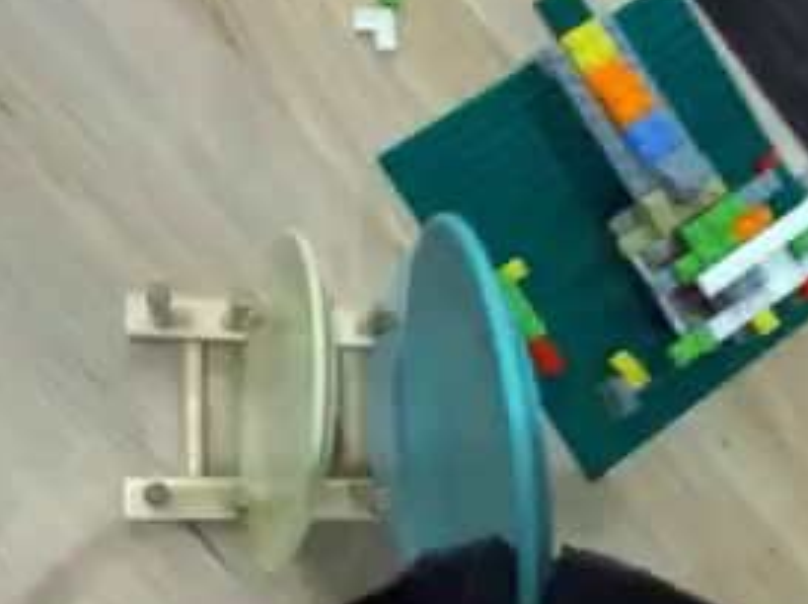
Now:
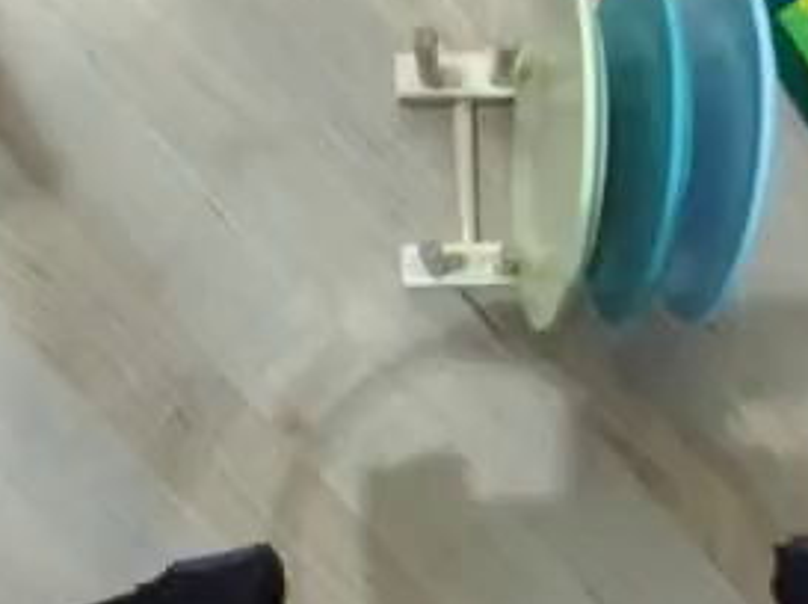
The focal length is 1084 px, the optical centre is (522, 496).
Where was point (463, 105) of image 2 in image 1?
[193, 344]
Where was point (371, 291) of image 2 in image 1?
[90, 525]
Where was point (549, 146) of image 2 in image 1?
[279, 388]
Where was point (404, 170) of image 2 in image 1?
[129, 405]
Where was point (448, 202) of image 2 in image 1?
[175, 437]
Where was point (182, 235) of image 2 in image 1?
out of view
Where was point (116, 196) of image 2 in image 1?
out of view
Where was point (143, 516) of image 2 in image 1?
out of view
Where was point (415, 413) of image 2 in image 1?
out of view
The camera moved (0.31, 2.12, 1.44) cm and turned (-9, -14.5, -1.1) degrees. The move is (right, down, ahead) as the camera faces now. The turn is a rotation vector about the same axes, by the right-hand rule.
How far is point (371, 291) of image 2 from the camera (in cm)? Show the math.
Same point in image 1: (90, 525)
Lens distortion: small
Corrected for the turn = (90, 525) rotated by (9, 14.5, 1.1) degrees = (384, 351)
Disparity in y = 351 - 291 = 60 px
Pixels from centre = 351 - 496 = -145 px
Depth = (focal length × move down - pixels from centre × move ahead) / disparity = (1084 × 2.12 - (-145) × 1.44) / 60 = (2298.08 - (-208.8)) / 60 = 2506.88 / 60 = 41.8 cm
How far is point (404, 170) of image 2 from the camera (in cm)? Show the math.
Same point in image 1: (129, 405)
Lens distortion: small
Corrected for the turn = (129, 405) rotated by (9, 14.5, 1.1) degrees = (417, 234)
Disparity in y = 234 - 170 = 64 px
Pixels from centre = 234 - 496 = -262 px
Depth = (focal length × move down - pixels from centre × move ahead) / disparity = (1084 × 2.12 - (-262) × 1.44) / 64 = (2298.08 - (-377.28)) / 64 = 2675.36 / 64 = 41.8 cm
